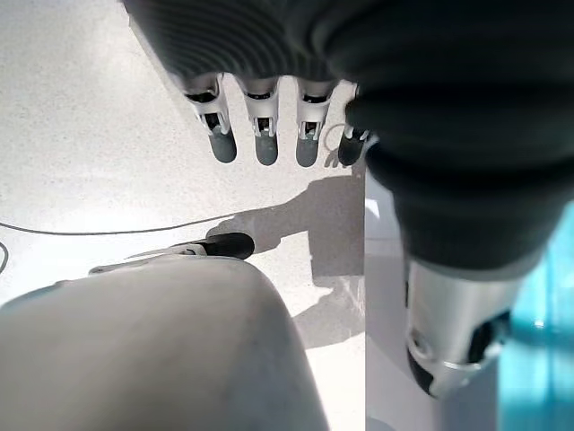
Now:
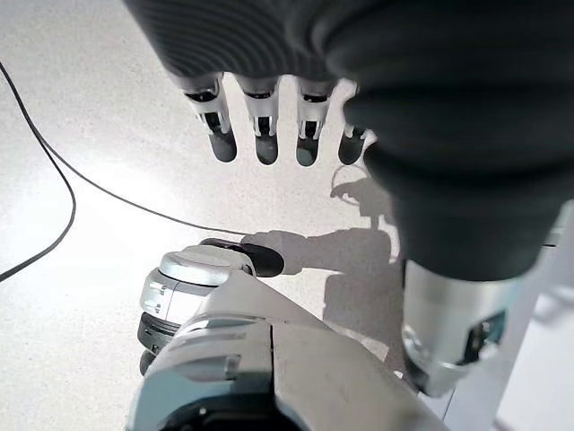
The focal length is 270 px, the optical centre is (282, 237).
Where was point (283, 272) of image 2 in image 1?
[256, 251]
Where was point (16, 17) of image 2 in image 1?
out of view
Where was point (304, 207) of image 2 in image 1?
[251, 180]
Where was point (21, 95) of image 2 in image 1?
out of view
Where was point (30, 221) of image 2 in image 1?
out of view
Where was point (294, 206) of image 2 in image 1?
[241, 183]
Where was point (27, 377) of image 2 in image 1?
out of view
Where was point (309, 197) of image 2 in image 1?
[252, 169]
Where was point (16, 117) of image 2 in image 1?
out of view
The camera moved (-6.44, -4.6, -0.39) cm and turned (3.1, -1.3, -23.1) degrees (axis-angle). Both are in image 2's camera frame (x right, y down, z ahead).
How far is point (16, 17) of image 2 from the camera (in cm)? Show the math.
Match in image 1: out of view, so can't triangulate
Depth by eye: about 55.8 cm
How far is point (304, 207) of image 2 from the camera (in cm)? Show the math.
Match in image 1: (251, 180)
Lens distortion: small
With the camera's turn undone = (251, 180) rotated by (-3.1, 1.3, 23.1) degrees = (279, 189)
Shift in x = 279 - 304 = -25 px
Pixels from centre = 279 - 282 = -3 px
Depth = (focal length * move right - pixels from centre * move ahead) / shift = (270 * (-6.44) - (-3) * (-0.39)) / (-25) = (-1738.8 - 1.17) / (-25) = -1739.97 / (-25) = 69.6 cm
